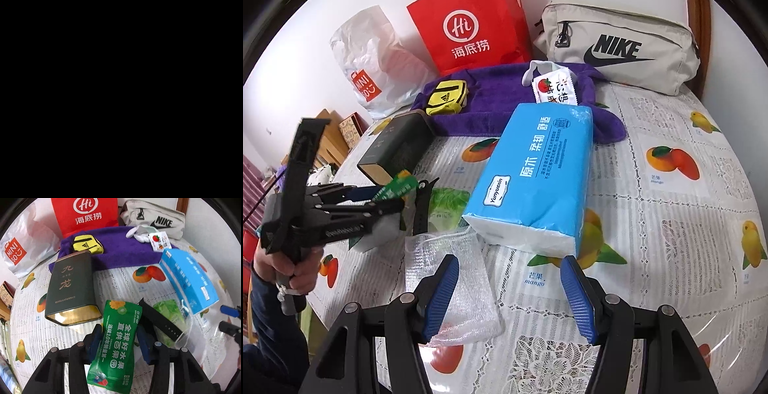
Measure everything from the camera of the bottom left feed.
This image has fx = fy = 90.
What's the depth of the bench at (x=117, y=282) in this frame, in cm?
18.8 cm
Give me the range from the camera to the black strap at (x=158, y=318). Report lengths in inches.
5.0 in
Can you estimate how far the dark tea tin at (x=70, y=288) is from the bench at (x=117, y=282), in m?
0.102 m
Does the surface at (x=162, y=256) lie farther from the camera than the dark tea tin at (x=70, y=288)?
yes
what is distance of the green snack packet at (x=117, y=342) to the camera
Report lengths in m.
0.103 m
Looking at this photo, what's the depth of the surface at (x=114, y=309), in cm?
12.3 cm
